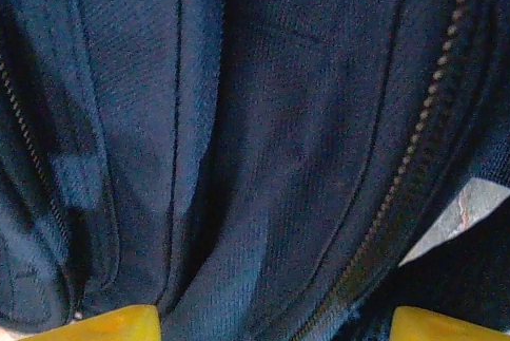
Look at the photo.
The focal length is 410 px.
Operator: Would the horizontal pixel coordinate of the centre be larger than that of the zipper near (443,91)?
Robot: No
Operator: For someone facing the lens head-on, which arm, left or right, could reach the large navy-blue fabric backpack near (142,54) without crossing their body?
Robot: Right
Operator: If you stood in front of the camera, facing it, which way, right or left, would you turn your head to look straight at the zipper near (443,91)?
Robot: Left
